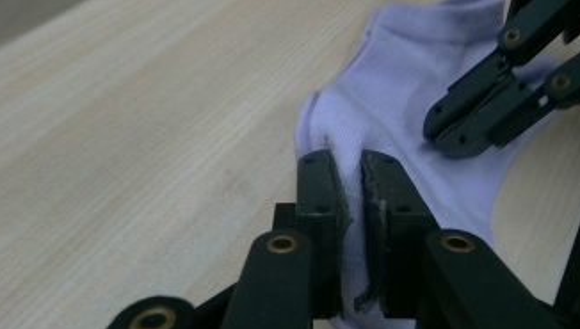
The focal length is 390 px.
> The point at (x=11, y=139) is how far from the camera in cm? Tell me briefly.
Depth: 14.7 cm.
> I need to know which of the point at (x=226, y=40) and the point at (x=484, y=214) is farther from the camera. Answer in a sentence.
The more distant is the point at (x=226, y=40).
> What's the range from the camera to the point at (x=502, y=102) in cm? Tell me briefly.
Roughly 13.0 cm from the viewpoint.
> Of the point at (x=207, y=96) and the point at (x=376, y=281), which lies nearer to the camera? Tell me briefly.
Closer: the point at (x=376, y=281)
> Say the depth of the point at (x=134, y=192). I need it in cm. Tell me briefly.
Somewhere near 14.3 cm.
